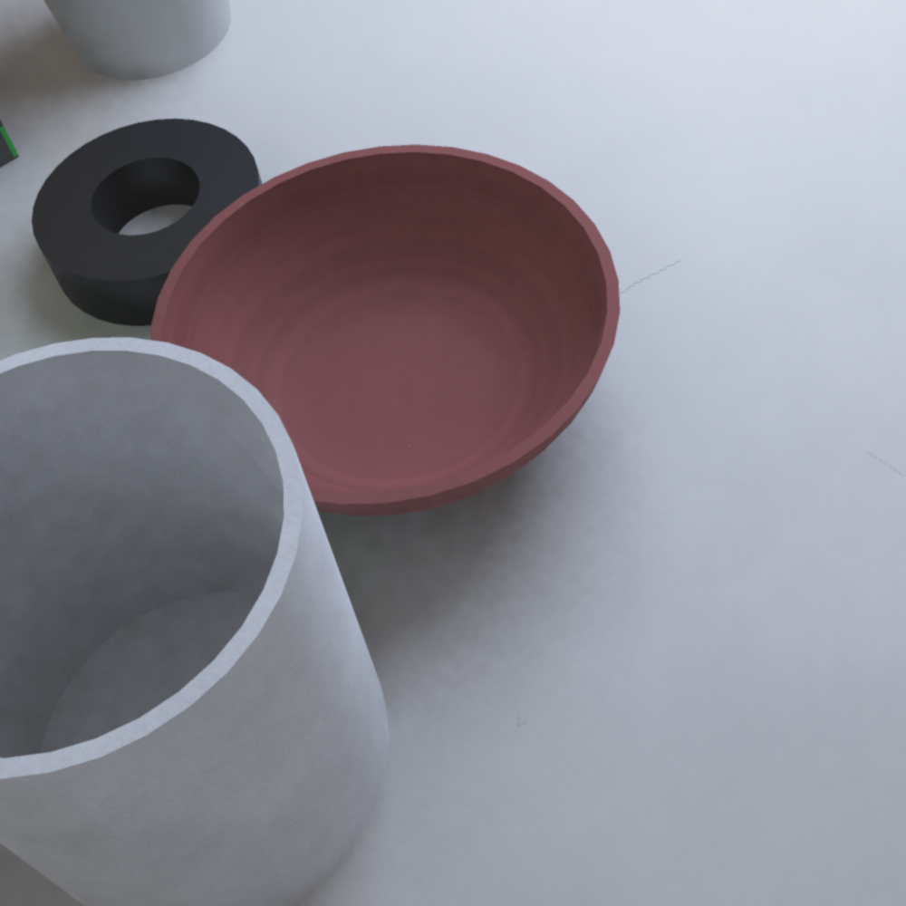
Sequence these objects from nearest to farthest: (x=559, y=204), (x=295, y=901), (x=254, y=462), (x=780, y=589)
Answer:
(x=254, y=462), (x=295, y=901), (x=780, y=589), (x=559, y=204)

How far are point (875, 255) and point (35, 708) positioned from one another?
9.66 inches

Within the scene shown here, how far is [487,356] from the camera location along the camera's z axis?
12.58 inches

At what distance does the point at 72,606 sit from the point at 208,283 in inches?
3.73

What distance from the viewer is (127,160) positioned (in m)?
0.357

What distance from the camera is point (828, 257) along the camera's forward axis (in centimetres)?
33.3

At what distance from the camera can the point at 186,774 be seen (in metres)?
0.184

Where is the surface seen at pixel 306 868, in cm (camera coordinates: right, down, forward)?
(-2.9, 8.3, 23.9)

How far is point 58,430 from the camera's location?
22.9 centimetres

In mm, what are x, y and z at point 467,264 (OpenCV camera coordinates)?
(4, -52, 331)

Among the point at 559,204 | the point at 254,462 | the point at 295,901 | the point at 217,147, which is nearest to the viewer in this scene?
the point at 254,462

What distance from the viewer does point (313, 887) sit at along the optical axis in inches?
9.75

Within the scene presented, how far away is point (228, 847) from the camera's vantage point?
21.1 cm

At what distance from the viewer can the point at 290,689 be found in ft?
0.640

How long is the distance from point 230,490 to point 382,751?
65 millimetres

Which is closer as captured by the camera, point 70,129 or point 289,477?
point 289,477

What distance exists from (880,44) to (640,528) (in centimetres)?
19.6

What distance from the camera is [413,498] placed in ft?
0.853

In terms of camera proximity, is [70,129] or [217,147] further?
[70,129]

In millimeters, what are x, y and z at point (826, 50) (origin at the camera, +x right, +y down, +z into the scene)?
(119, -128, 382)

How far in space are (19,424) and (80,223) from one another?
13.7cm
